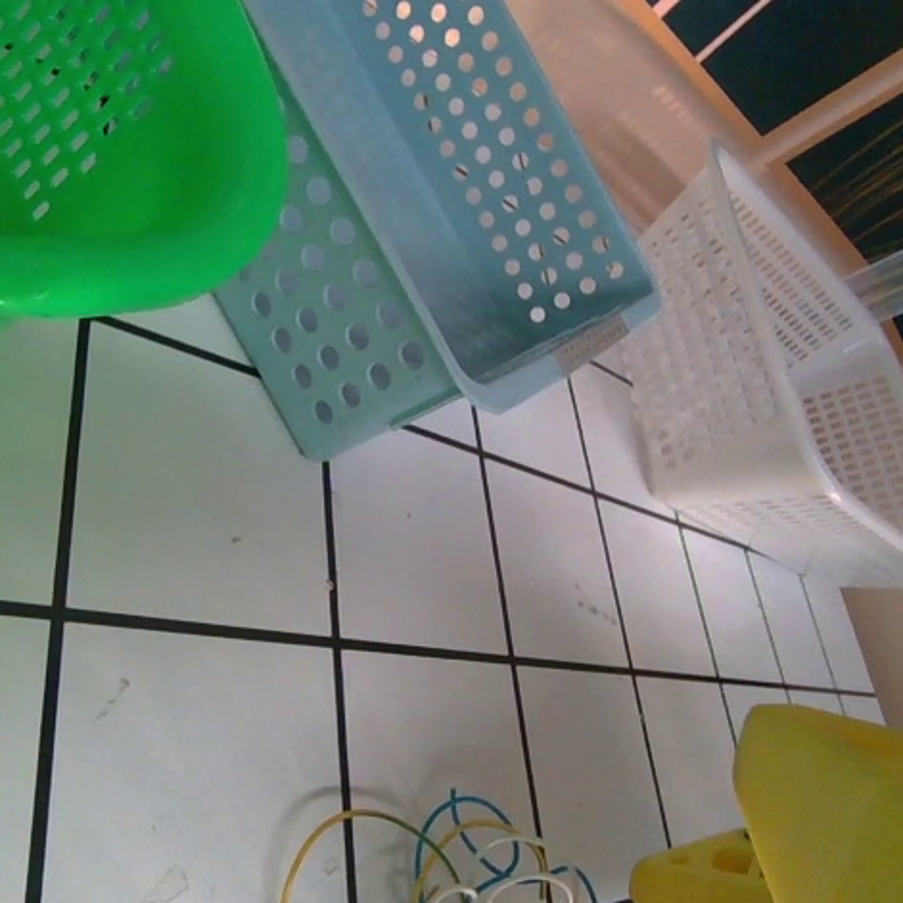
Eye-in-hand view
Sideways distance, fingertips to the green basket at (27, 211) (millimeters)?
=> Something like 98 millimeters to the left.
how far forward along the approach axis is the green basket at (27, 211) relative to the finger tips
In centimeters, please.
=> The green basket at (27, 211) is 16 centimeters ahead.
